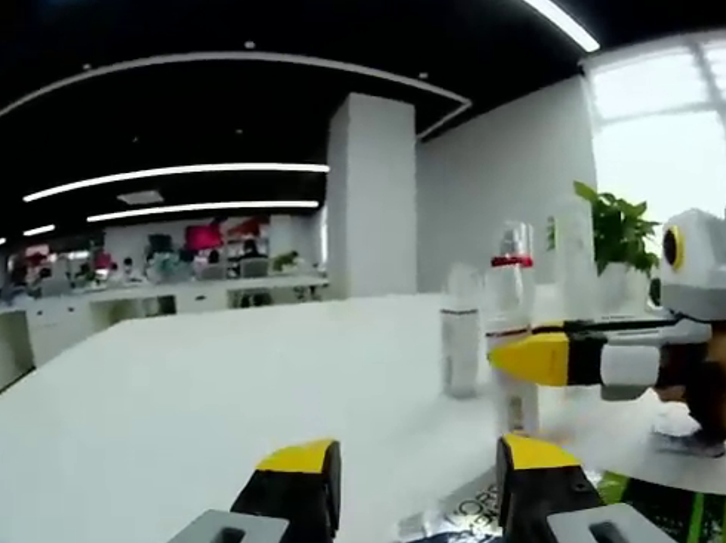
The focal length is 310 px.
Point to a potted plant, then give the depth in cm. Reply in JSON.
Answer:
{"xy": [615, 235], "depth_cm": 65.8}

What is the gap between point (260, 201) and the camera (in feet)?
15.729

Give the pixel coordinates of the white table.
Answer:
(144, 429)

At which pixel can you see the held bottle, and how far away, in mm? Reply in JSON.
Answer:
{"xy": [519, 403], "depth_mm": 165}

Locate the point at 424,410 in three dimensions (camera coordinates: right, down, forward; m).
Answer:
(0.050, 0.118, 0.244)

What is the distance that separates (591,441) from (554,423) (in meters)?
0.038

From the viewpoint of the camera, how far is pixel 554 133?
2060 millimetres

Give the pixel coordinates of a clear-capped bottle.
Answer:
(460, 348)

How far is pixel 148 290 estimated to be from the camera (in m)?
2.028

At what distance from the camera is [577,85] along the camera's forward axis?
70.71 inches

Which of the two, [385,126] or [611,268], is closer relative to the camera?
[611,268]

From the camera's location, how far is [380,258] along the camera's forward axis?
2.892m

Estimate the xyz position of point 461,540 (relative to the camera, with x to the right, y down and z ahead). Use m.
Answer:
(0.038, 0.118, 0.095)

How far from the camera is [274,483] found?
0.068m

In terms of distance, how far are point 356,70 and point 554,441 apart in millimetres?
2856

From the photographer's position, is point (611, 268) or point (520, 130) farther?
point (520, 130)

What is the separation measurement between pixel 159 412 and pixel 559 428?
35.3 centimetres

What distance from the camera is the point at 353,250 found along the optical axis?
2.816 m

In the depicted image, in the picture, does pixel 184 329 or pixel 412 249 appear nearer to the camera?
pixel 184 329

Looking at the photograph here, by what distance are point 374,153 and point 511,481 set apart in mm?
3000

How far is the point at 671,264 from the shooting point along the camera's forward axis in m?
0.121
